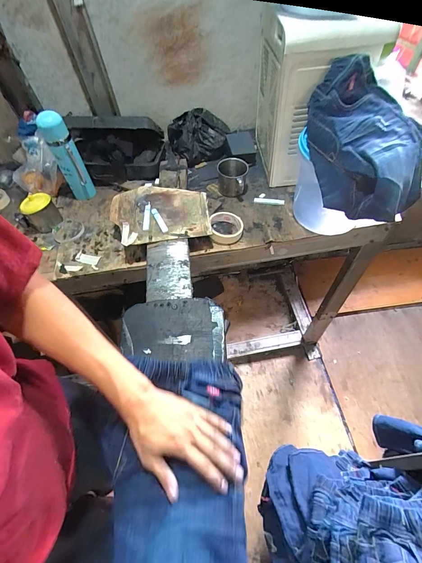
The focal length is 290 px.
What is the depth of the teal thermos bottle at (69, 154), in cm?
75.1
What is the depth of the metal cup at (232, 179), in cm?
78.8
